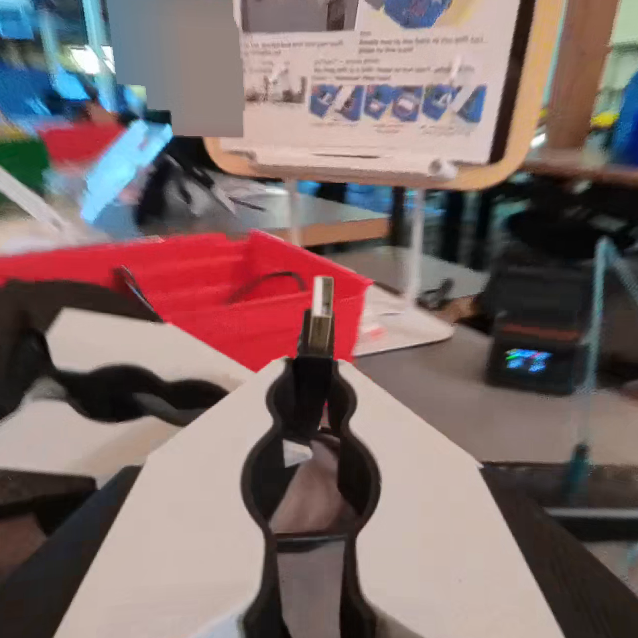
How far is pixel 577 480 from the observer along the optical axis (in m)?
0.304

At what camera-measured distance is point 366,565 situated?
0.236 feet

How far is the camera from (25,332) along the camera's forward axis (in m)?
0.195

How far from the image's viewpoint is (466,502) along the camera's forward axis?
84 mm

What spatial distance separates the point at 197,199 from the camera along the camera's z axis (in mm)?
927
